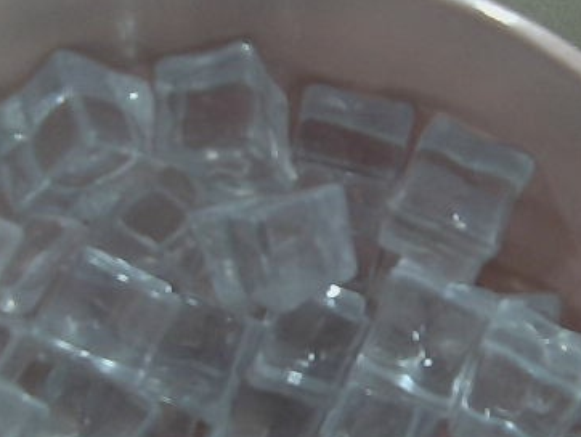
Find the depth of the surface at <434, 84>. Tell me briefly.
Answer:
13.1 cm, roughly.
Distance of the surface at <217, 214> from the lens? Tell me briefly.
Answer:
Estimated at 14.4 cm.
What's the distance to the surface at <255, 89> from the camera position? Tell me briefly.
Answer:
About 13.3 cm.
